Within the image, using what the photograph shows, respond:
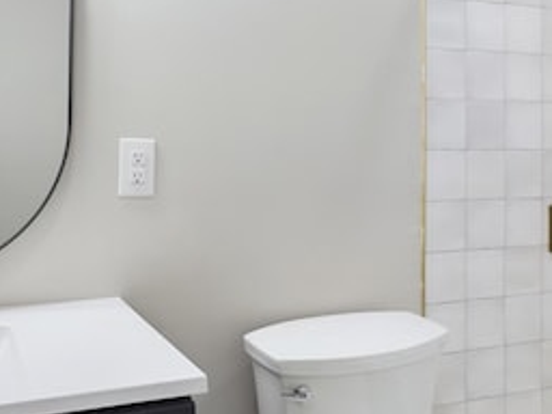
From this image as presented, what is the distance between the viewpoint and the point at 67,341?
1063 mm

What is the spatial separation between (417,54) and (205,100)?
560 millimetres

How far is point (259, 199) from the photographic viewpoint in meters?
1.48

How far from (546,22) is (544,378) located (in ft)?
3.06

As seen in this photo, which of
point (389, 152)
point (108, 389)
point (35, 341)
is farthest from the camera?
point (389, 152)

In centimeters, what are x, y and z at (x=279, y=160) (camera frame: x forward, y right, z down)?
(150, 0, -11)

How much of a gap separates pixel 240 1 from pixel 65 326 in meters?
0.78

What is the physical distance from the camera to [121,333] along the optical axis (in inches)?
44.1

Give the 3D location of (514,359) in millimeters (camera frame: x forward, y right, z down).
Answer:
(1862, 594, 384)

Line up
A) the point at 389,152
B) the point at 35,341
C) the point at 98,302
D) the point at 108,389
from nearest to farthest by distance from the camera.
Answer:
the point at 108,389
the point at 35,341
the point at 98,302
the point at 389,152

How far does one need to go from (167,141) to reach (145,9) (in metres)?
0.28

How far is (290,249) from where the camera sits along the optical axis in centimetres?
153

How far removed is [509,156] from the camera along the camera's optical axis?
180cm

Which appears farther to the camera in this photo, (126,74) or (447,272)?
(447,272)

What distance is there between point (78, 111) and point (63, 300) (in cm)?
38

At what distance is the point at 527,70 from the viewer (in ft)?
5.93

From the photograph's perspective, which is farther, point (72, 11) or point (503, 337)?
point (503, 337)

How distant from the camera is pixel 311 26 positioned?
151 cm

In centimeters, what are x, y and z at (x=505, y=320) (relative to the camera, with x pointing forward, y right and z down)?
(184, 57, 28)

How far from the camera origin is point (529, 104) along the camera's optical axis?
182cm

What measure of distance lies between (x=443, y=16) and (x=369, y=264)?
0.63 meters

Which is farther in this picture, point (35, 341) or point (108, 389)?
point (35, 341)

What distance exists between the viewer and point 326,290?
1.59 meters
